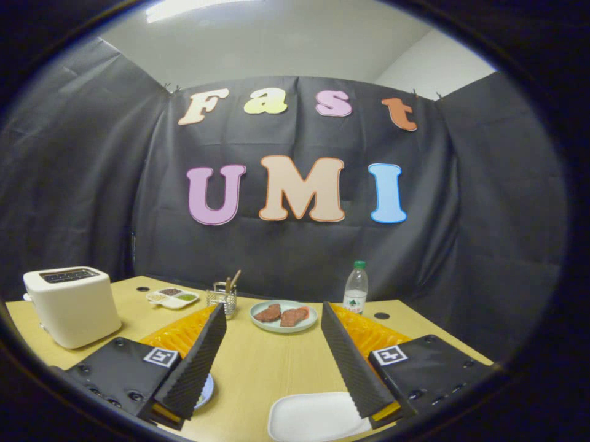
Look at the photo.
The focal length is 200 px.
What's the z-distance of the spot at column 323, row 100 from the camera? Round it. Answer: Approx. 95 centimetres
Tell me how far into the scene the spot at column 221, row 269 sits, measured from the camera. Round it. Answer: Approx. 87 centimetres
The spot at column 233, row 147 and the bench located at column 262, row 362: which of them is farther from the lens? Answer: The spot at column 233, row 147
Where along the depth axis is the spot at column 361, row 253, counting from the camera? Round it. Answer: Approx. 85 centimetres
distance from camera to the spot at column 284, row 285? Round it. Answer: Approx. 86 centimetres
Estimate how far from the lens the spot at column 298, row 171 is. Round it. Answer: Approx. 91 centimetres
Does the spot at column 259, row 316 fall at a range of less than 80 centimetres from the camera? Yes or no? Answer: Yes
